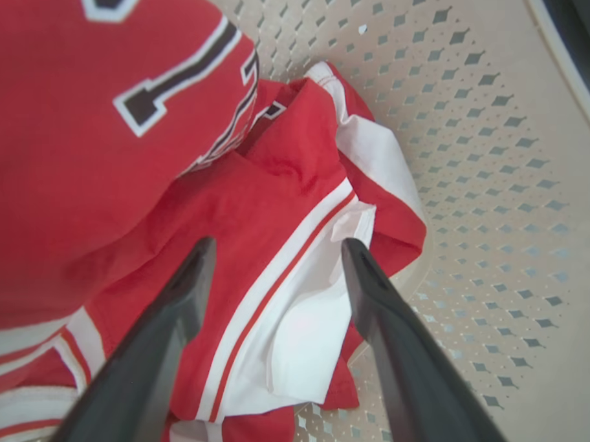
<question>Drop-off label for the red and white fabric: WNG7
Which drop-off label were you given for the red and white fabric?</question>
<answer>WNG7</answer>
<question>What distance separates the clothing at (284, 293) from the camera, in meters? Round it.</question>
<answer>The depth of the clothing at (284, 293) is 0.18 meters.</answer>
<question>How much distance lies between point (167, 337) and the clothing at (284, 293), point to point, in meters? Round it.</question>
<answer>The distance of point (167, 337) from the clothing at (284, 293) is about 0.11 meters.</answer>
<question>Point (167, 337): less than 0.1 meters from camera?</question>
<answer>Yep.</answer>
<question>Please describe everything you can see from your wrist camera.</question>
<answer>My two dark gripper fingers reach over a pile of red and white fabric, which looks like clothing. Some of it has white stripes, and a piece at the upper left has a black and white trim. The fabric lies against a cream-coloured container wall full of small holes.</answer>
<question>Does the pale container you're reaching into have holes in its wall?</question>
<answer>Yes, its wall is covered with rows of small holes.</answer>
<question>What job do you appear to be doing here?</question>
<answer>I appear to be picking fabric items out of a perforated basket or putting them into it.</answer>
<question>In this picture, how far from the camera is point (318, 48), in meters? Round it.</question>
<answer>Point (318, 48) has a depth from the camera of 0.17 meters.</answer>
